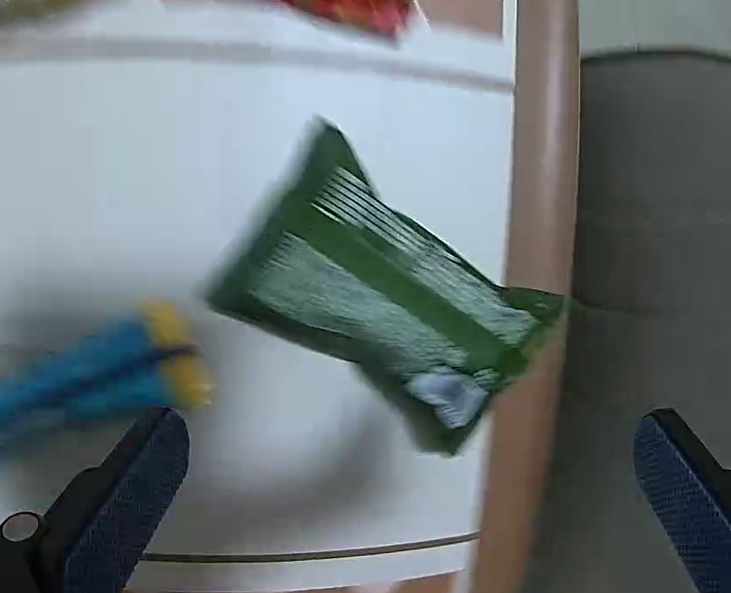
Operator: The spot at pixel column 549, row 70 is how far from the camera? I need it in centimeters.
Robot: 19.5 cm
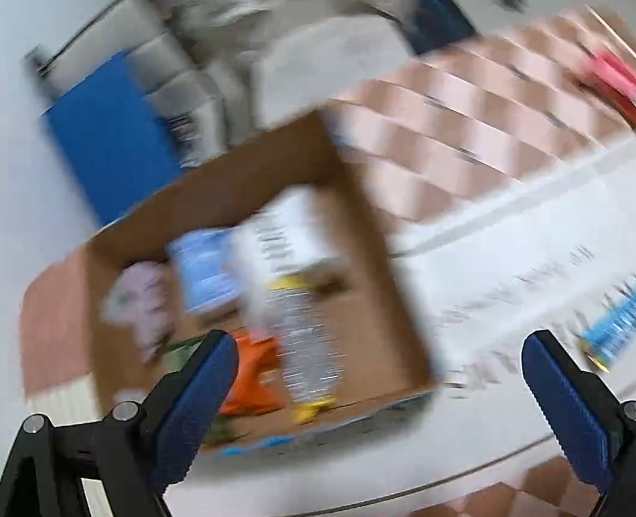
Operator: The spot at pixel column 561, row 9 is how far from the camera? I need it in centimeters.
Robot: 106.8 cm
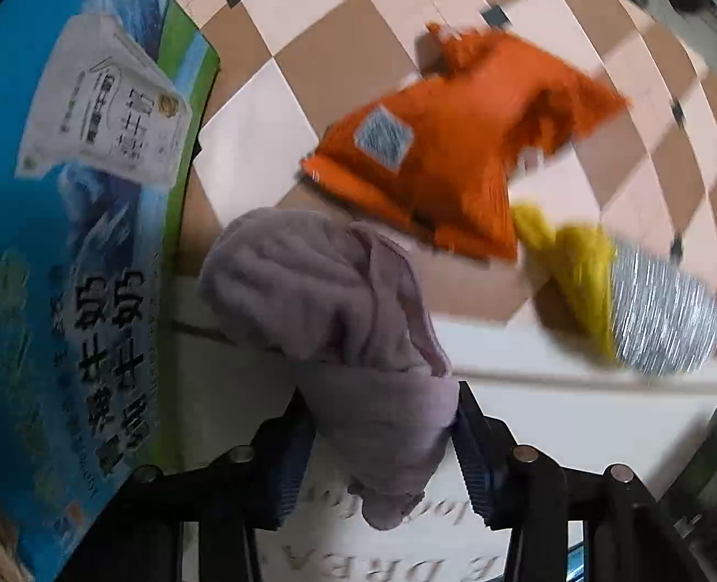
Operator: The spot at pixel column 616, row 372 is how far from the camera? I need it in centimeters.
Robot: 11.3 cm
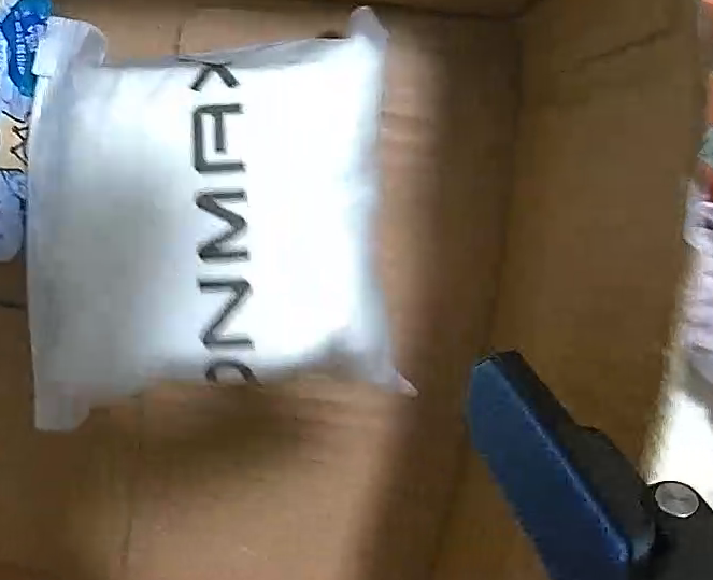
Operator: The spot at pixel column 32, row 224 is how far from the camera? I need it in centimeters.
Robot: 17.8 cm
